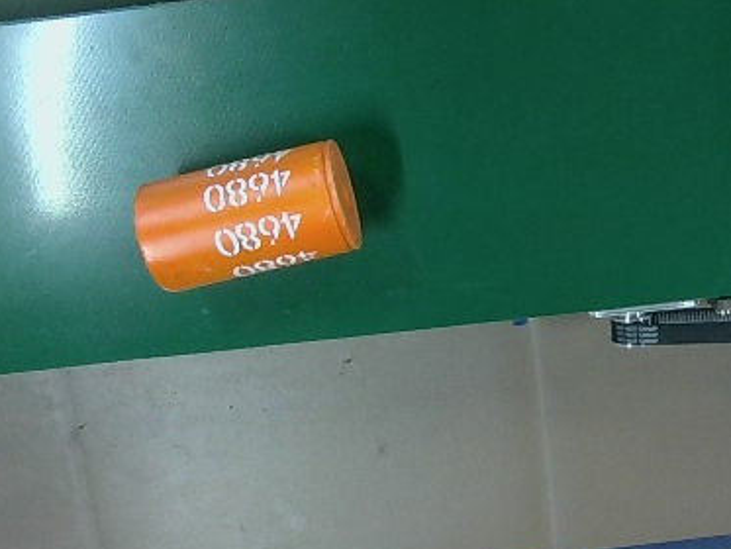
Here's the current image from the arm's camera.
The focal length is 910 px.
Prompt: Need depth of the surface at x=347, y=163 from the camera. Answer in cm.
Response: about 38.7cm

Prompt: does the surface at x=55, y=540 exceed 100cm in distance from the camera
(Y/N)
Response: N

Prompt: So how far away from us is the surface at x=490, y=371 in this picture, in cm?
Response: about 47.2cm

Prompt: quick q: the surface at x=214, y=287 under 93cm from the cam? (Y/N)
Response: Y

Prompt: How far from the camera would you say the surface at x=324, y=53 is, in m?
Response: about 0.378m

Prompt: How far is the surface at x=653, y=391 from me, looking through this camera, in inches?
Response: about 18.3in

